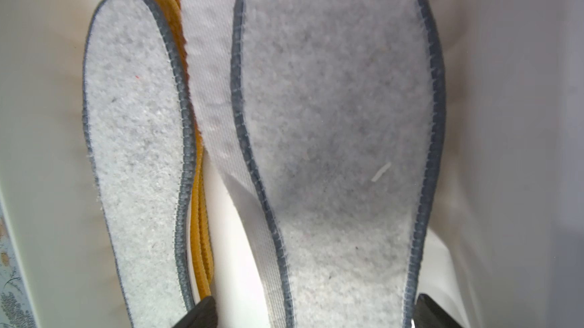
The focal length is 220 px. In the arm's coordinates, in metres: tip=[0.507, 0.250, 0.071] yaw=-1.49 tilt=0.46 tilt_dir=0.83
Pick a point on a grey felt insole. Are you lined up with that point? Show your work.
Grey felt insole: pixel (338, 66)
Where the gripper would land: (320, 295)
Offset right in the picture ≈ 0.007 m
Offset up in the picture ≈ 0.092 m
Picture right, in the arm's axes = (cos(yaw), sin(yaw)) = (cos(-1.49), sin(-1.49)) = (0.081, -0.997)
Picture up, in the arm's axes = (-sin(yaw), cos(yaw)) = (0.997, 0.081)
Move = offset right × picture right + offset up × picture up = 0.007 × (0.081, -0.997) + 0.092 × (0.997, 0.081) = (0.092, 0.000) m
Target = tip + move = (0.507, 0.250) + (0.092, 0.000) = (0.599, 0.250) m
Distance to move = √(0.092² + 0.000²) = 0.092 m
Lined up (within 0.02 m)? 0.092 ≥ 0.02, so no
